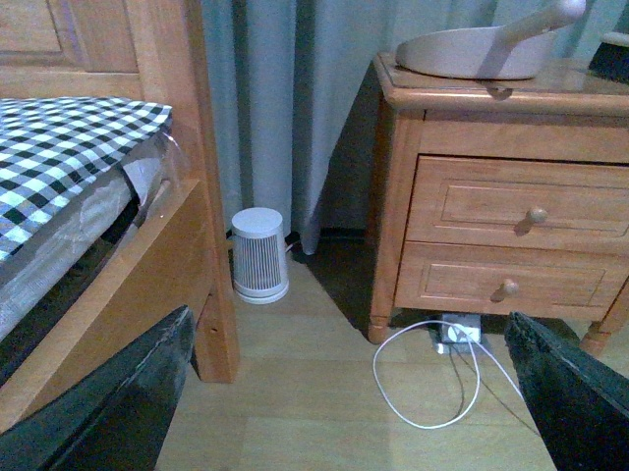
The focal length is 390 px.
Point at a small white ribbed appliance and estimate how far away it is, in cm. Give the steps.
Position in the image: (260, 254)
Edges: (259, 207), (262, 303)
Span in pixels = sqrt((262 - 259)^2 + (303 - 207)^2) = 96 px
Real span ≈ 22.6 cm
Distance from the camera = focal length * real span / span in pixels = 390 * 22.6 / 96 = 91.8 cm
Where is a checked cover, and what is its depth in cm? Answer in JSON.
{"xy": [69, 147], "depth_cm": 30.5}
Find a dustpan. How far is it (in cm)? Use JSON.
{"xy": [474, 51], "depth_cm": 53.6}
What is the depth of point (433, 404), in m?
0.711
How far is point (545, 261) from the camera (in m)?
0.639
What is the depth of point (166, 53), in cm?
41.5
